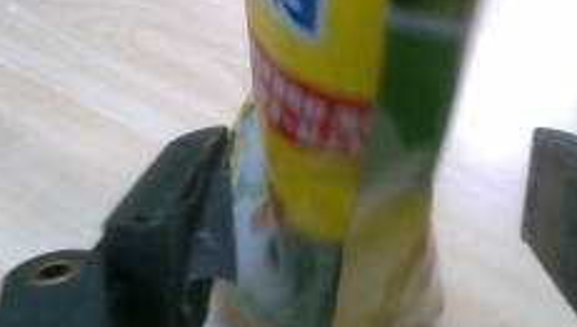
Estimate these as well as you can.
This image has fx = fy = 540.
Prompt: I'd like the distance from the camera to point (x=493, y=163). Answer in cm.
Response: 23.7 cm

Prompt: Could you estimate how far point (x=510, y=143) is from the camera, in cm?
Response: 24.8 cm

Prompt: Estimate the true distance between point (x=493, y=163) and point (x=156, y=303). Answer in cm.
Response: 19.8 cm

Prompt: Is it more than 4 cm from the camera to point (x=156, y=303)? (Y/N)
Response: Y

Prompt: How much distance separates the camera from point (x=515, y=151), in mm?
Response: 244 mm

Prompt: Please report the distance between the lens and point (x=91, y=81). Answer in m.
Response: 0.291 m

